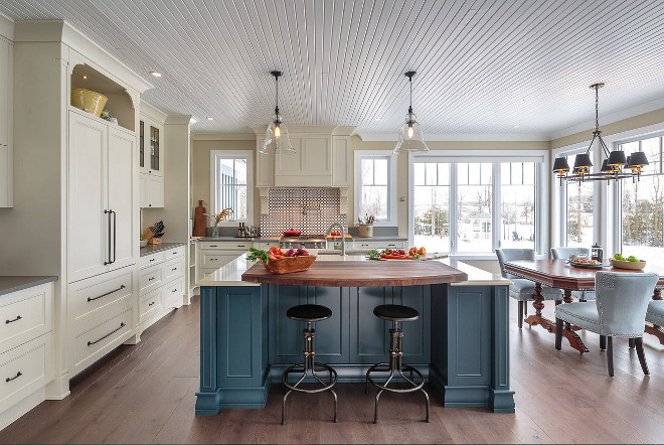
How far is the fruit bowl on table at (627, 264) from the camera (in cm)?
361.3
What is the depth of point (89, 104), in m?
3.011
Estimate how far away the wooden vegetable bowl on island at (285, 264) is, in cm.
245.3
